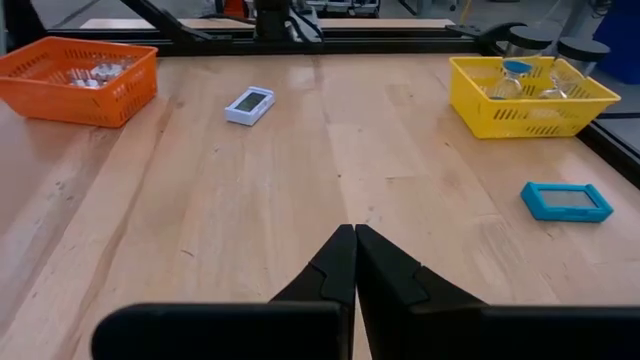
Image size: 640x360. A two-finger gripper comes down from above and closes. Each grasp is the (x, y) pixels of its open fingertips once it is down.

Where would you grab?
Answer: [[235, 94], [273, 122]]

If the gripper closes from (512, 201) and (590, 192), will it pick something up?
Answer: Yes

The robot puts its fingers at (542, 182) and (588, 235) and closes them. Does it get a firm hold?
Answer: Yes

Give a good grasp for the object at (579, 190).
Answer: [[543, 179], [596, 239]]

